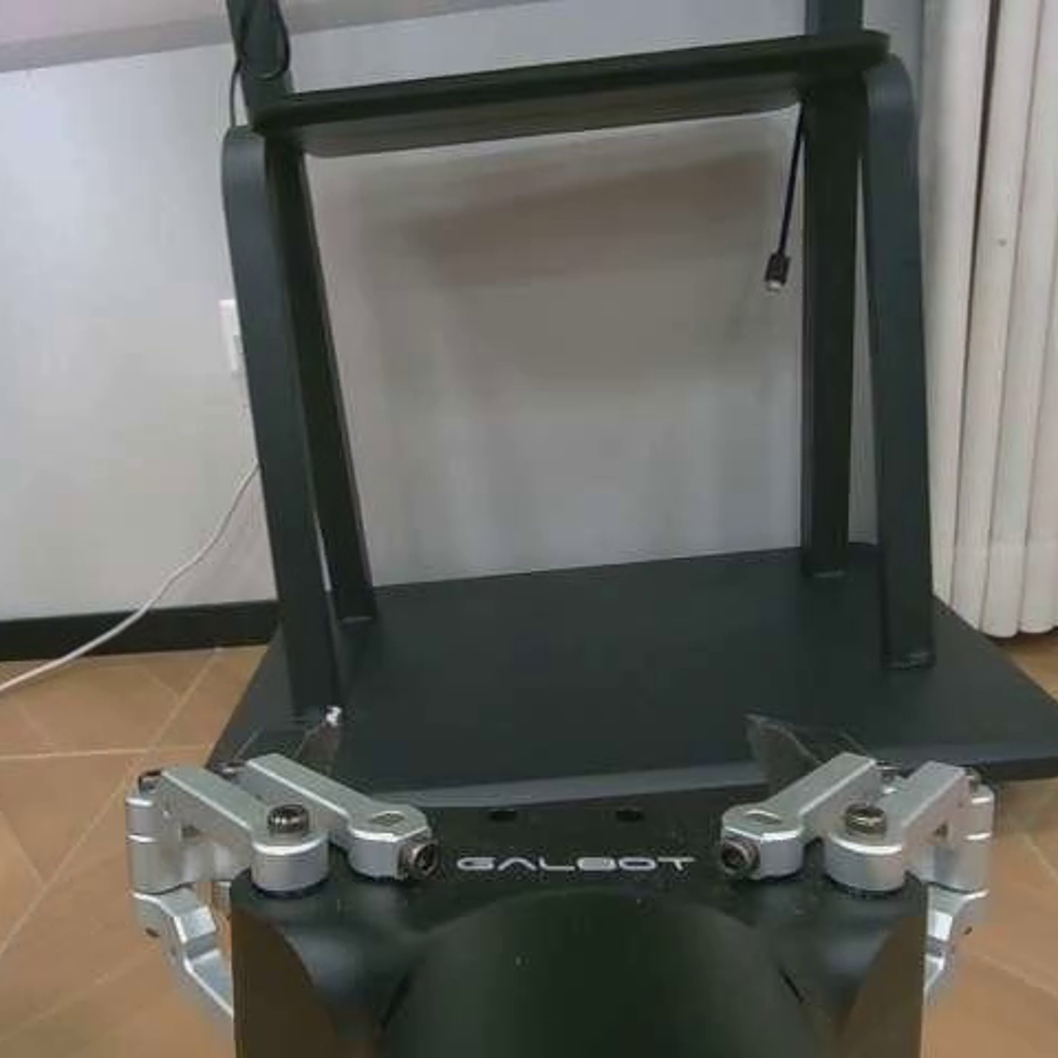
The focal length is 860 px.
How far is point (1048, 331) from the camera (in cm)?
81.5
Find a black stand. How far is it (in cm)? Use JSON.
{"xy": [613, 677], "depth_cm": 79.0}
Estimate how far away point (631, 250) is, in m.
0.94
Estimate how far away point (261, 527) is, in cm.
106.9
